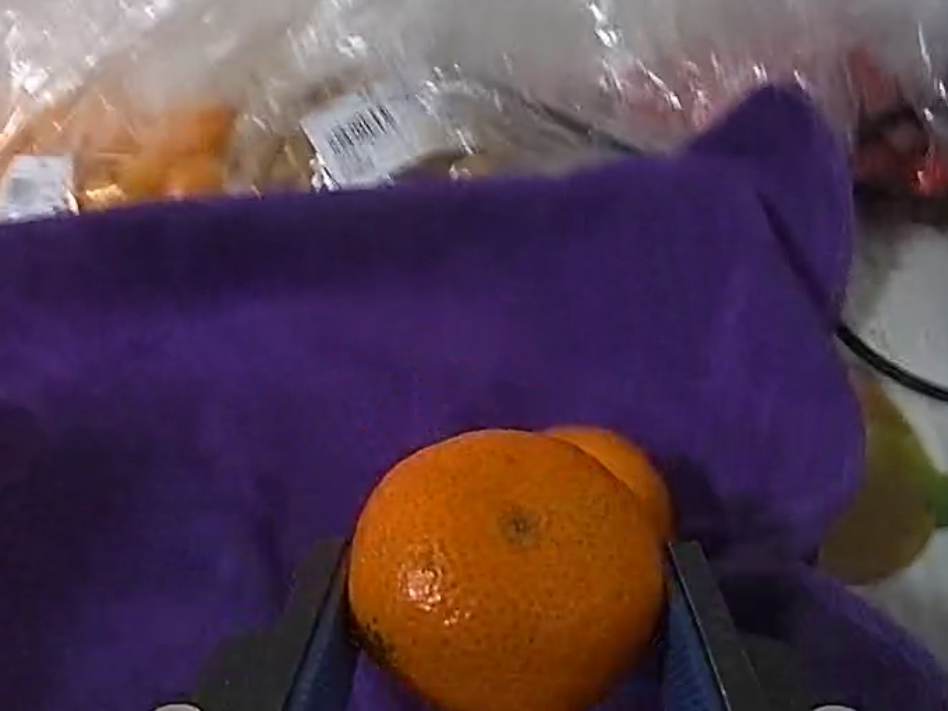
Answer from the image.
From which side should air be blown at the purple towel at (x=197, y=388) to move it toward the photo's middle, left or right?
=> left
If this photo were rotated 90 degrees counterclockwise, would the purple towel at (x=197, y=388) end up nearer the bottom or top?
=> bottom
